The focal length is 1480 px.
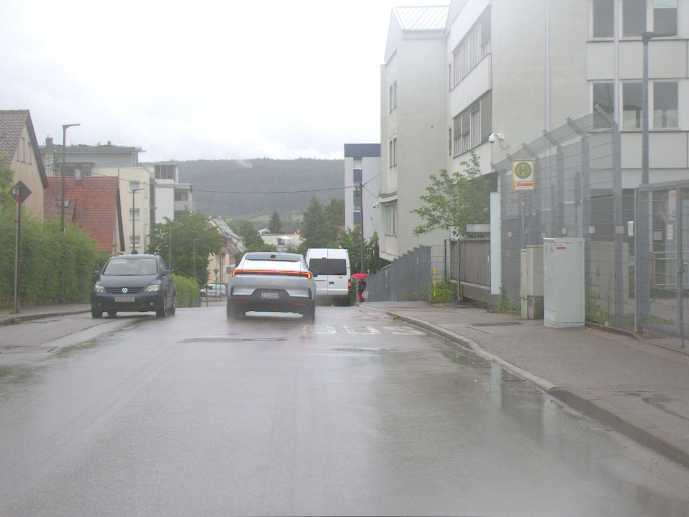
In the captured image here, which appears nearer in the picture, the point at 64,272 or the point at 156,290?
the point at 156,290

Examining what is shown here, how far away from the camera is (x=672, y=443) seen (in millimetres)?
10745

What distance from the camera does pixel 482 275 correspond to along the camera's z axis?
51.3 meters

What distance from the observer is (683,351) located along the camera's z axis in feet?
62.4

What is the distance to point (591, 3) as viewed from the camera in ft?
181

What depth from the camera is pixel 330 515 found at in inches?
325

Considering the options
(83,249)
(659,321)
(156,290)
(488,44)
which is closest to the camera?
(659,321)

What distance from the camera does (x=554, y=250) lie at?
2834 cm

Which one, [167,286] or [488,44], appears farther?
[488,44]

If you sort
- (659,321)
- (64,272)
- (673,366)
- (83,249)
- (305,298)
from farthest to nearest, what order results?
(83,249) → (64,272) → (305,298) → (659,321) → (673,366)

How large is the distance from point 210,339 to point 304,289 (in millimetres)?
8360

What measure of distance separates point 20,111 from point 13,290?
29833 millimetres

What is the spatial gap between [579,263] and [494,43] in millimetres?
39631

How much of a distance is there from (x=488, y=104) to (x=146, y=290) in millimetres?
32306

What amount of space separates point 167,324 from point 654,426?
25.0 metres

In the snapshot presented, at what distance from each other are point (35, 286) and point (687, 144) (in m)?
25.0

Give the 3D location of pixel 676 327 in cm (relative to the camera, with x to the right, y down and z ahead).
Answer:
(455, 94, 2021)

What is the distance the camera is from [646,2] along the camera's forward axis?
2290 inches

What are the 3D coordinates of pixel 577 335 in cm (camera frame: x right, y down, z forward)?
(362, 119, 2296)

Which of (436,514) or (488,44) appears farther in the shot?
(488,44)

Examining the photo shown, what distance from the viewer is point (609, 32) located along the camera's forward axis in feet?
198

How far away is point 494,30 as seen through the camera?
6309cm

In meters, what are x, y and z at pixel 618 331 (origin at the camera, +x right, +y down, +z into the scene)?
(4.31, 1.14, 23.20)
